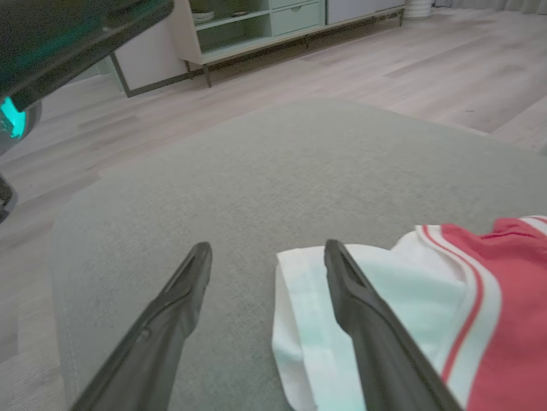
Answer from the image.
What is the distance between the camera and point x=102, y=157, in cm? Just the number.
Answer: 134.1
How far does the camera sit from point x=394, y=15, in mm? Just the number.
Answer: 2844
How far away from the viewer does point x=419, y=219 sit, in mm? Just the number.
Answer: 225
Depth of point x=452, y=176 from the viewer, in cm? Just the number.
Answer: 26.8
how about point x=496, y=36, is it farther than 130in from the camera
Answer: No.
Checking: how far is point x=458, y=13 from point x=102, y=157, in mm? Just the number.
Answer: 3451
